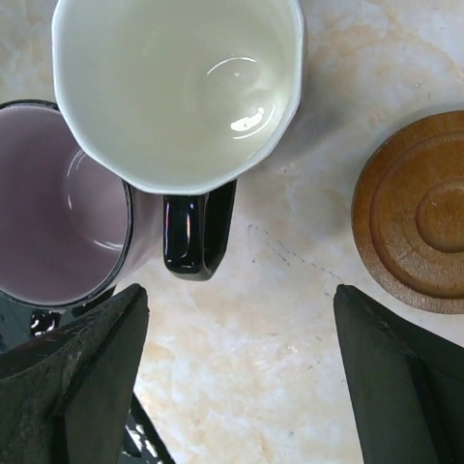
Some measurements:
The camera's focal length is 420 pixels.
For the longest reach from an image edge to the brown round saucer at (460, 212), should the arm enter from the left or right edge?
Left
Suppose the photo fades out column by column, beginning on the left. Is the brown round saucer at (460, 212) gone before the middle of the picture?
No
